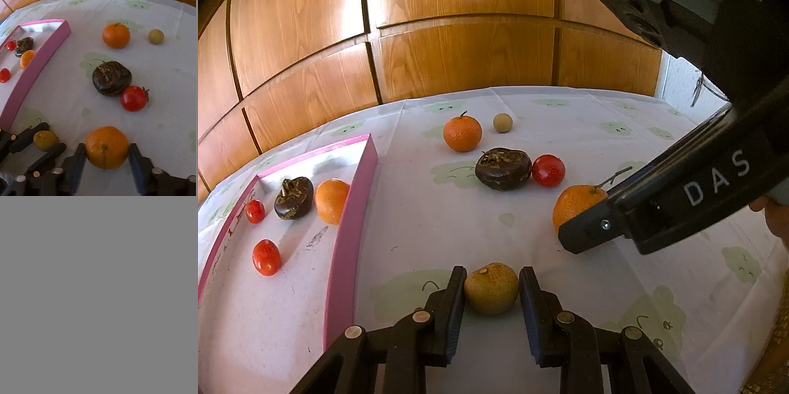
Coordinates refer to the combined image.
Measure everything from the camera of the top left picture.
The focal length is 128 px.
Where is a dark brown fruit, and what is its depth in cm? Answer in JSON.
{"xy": [112, 78], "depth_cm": 13.3}
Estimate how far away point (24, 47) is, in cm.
18.1
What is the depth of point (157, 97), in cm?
14.2
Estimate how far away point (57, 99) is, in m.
0.162
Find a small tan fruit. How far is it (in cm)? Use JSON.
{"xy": [155, 36], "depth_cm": 15.2}
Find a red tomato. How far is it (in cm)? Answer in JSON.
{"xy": [134, 98], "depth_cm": 12.7}
